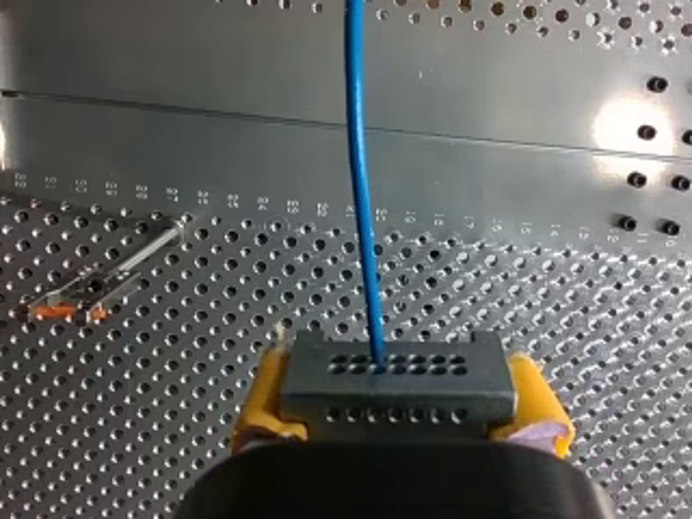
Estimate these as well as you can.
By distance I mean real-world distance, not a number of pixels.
Query: Say how far point (200, 368) is from point (217, 433). No need to be exact.
Result: Somewhere around 2 inches.
Query: Tell me how far it is between point (52, 178) and point (74, 262). No need to be exact.
Result: About 2 inches apart.
Query: distance from camera to point (52, 178)? No need to be exact.
Result: I'd say 18 inches.
Query: As seen in the photo, which lies farther from the camera: point (632, 78) or point (217, 433)?
Result: Looks like point (217, 433).
